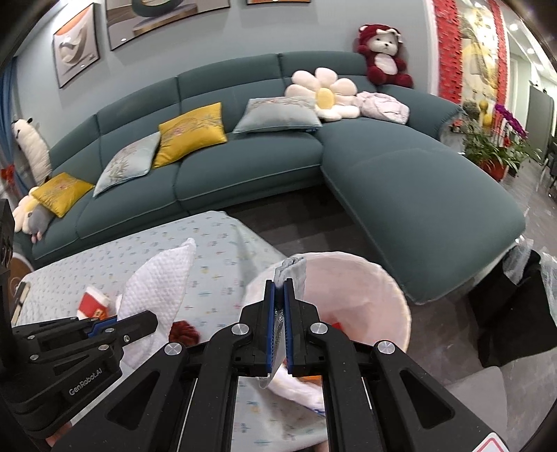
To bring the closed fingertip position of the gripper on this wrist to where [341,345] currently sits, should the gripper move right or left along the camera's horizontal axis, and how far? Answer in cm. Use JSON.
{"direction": "right", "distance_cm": 2.1}

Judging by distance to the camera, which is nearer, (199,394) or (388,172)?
(199,394)

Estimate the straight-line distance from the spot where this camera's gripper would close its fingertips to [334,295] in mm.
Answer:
331

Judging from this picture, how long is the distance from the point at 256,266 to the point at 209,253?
124 mm

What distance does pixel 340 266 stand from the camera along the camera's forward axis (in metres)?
0.373

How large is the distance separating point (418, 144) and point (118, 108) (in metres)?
1.896

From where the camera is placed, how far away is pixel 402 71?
1.150 meters

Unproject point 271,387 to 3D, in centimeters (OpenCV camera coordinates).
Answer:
(-1.0, 19.5, 22.4)

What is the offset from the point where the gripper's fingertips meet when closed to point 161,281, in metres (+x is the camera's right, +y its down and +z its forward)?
(-0.094, 0.001, 0.020)

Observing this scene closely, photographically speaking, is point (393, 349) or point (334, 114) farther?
point (334, 114)

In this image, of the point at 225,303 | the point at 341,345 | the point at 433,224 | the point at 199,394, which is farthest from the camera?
the point at 433,224

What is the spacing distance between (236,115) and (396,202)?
3.581 feet

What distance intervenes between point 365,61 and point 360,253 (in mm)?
1491

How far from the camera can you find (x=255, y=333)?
81 millimetres

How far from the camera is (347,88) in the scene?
1168mm

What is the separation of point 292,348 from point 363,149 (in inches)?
34.73

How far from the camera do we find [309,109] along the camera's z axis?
3.210ft

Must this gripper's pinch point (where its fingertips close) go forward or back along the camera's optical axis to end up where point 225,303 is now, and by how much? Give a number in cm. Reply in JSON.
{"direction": "forward", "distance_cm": 22.0}

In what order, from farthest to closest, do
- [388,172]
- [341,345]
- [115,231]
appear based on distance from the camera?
[115,231]
[388,172]
[341,345]

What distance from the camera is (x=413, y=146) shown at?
769 millimetres

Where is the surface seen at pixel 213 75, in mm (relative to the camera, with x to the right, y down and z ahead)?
(-443, -1060, 1107)

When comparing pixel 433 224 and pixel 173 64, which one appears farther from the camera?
pixel 173 64

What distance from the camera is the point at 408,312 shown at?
0.889 ft

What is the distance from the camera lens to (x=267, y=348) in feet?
0.240

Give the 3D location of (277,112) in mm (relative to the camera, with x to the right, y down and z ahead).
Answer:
(-11, -598, 943)

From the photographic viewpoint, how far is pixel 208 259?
42.8 cm
